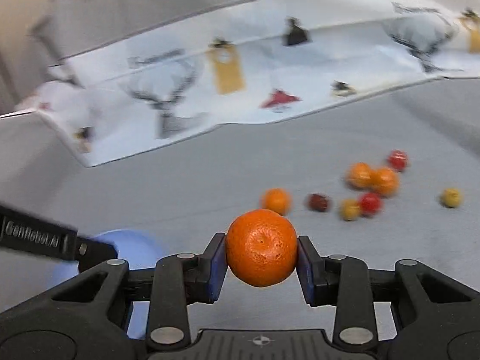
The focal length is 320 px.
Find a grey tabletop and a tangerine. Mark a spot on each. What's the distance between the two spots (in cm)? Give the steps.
Grey tabletop: pixel (459, 266), depth ≈ 30.1 cm
Tangerine: pixel (261, 247), depth ≈ 12.2 cm
Offset in the image plane ≈ 23.5 cm
Depth offset = 30.1 - 12.2 = 17.9 cm
Total distance = √(offset in the image plane² + depth offset²) = √(23.5² + 17.9²) = 29.5 cm
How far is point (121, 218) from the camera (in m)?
0.485
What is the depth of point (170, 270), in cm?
8.6
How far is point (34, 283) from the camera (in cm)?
36.3
